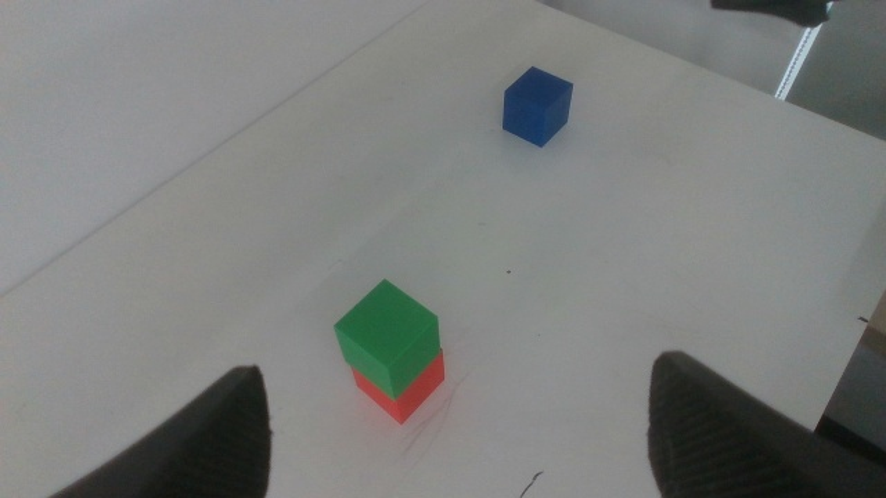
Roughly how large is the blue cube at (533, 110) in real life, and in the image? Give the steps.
Actual span: about 7.2 cm
Edges: (522, 138), (550, 73)
Apparent span = sqrt((550 - 522)^2 + (138 - 73)^2) = 71 px
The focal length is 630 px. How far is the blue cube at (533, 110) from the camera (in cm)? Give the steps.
Distance = focal length * actual span / apparent span = 630 * 7.2 / 71 = 63.9 cm
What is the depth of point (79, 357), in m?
0.558
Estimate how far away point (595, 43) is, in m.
0.772
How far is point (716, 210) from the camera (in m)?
0.594
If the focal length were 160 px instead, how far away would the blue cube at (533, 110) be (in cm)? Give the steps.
Distance = focal length * actual span / apparent span = 160 * 7.2 / 71 = 16.2 cm
